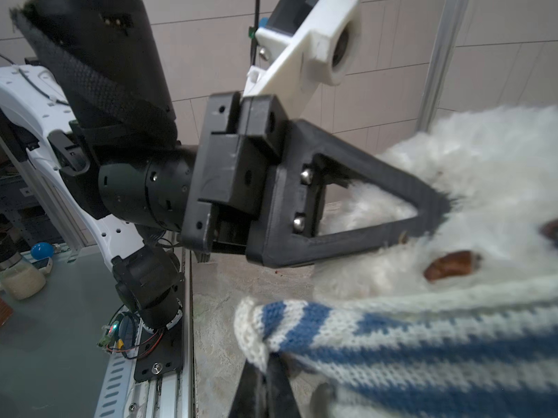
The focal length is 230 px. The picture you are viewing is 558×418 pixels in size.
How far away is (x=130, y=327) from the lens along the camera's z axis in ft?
1.233

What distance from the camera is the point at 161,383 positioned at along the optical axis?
0.318m

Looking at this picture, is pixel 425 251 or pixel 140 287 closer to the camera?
pixel 425 251

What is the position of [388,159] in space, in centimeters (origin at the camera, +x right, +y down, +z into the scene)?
(4.8, -2.0, 11.3)

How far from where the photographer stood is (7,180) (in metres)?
1.289

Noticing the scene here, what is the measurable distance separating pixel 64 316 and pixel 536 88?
1.025m

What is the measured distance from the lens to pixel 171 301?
37.8 cm

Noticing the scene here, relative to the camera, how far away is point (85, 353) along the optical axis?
0.353 meters

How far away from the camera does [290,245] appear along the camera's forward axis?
4.06 inches

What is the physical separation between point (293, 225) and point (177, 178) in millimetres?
72

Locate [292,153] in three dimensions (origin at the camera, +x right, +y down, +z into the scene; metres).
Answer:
(0.005, -0.023, 0.109)

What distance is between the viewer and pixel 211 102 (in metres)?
0.103

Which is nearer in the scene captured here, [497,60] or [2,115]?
[2,115]

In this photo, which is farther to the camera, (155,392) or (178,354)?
(178,354)

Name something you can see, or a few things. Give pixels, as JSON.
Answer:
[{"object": "blue-and-white striped knitted garment", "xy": [442, 343]}]

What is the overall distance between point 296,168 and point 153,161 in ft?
0.293

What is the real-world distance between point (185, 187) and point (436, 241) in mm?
117

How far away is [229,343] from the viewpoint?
14.47 inches
